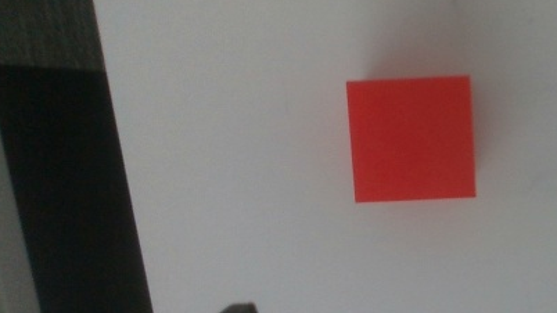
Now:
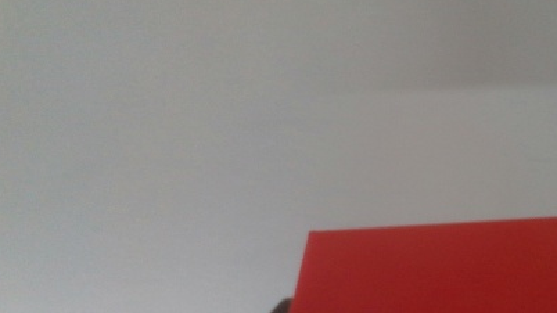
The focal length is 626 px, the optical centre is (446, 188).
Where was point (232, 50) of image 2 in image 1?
[531, 78]
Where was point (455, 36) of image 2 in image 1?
out of view
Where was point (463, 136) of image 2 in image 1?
out of view
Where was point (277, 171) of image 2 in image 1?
[556, 147]
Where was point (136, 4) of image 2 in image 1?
[484, 59]
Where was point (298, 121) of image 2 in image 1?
out of view
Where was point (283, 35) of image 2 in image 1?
out of view
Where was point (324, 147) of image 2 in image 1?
out of view
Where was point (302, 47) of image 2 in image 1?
out of view
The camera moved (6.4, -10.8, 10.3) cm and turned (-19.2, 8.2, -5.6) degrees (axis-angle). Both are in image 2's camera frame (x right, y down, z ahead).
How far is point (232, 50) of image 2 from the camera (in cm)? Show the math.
In image 1: (531, 78)
Lens distortion: small
Corrected for the turn = (531, 78) rotated by (19.2, -8.2, 5.6) degrees = (468, -153)
Shift in x = 468 − 232 = 236 px
Pixels from centre = 468 − 446 = 22 px
Depth = (focal length × move right − pixels from centre × move ahead) ÷ shift = (626 × 6.4 − 22 × 10.3) ÷ 236 = (4006.4 − 226.6) ÷ 236 = 3779.8 ÷ 236 = 16.0 cm
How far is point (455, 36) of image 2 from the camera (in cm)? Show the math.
In image 1: out of view, so can't triangulate
Depth ≈ 16.3 cm
